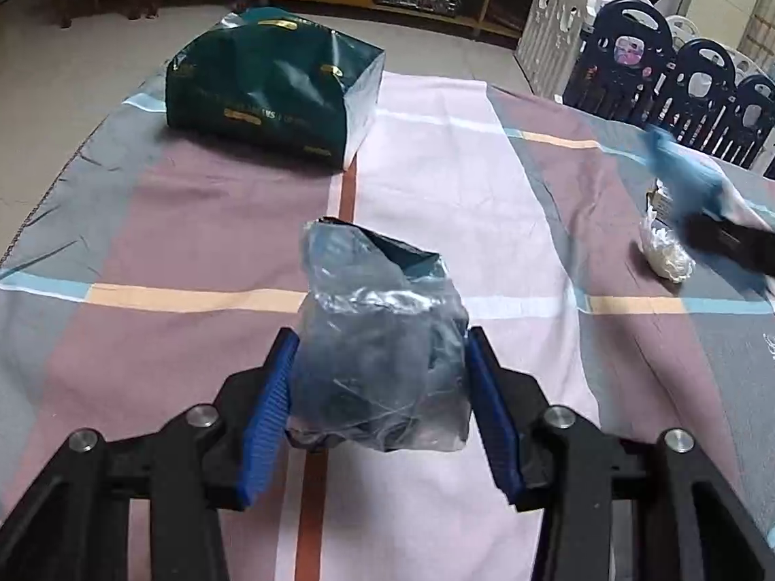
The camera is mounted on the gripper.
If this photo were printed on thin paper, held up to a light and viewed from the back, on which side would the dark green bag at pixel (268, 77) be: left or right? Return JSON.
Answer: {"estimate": "right"}
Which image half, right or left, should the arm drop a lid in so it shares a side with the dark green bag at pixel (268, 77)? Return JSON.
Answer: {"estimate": "left"}
